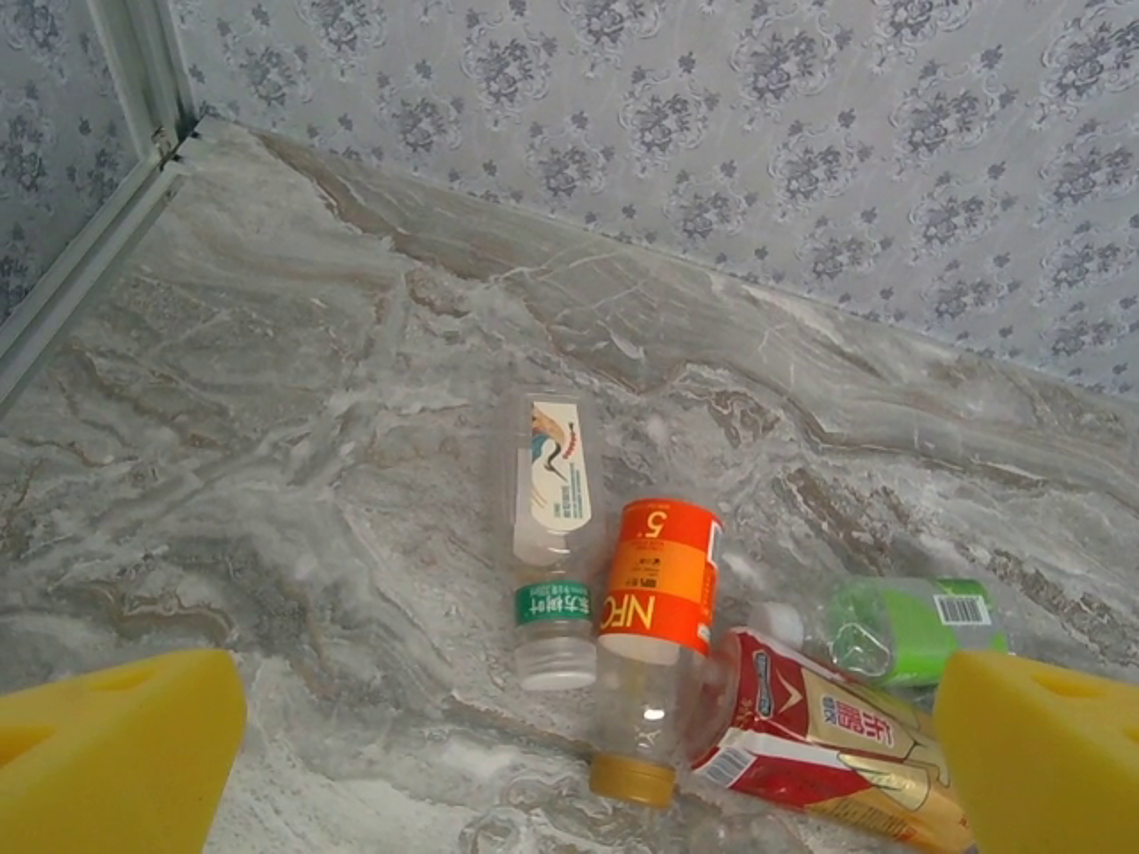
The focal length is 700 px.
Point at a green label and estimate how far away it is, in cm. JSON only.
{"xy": [552, 600], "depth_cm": 35.0}
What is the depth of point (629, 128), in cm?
50.6
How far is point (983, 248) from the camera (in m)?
0.538
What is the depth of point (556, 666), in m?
0.336
